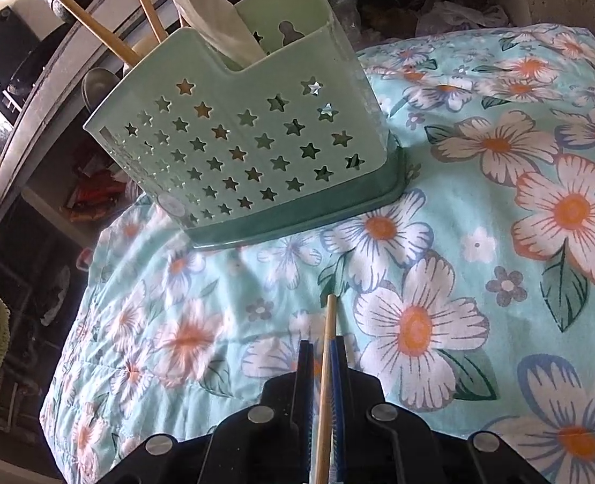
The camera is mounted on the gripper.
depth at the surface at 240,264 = 22.5 cm
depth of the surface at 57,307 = 104.1 cm
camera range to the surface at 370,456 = 6.5 cm
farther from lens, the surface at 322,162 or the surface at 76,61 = the surface at 76,61
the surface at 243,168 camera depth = 18.8 cm
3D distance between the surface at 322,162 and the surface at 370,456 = 14.7 cm
